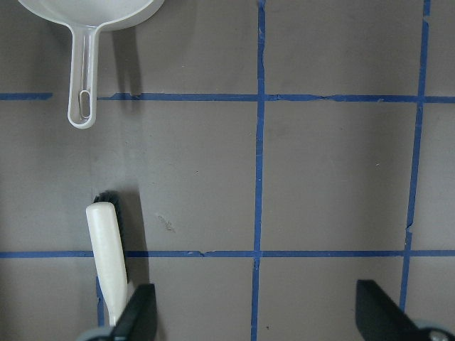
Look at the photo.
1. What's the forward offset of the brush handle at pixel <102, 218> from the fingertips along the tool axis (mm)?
287
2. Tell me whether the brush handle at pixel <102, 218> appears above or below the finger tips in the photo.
above
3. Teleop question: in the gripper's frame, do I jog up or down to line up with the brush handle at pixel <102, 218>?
down
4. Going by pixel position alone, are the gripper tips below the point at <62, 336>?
no
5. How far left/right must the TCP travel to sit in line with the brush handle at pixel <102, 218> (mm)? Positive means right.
-186
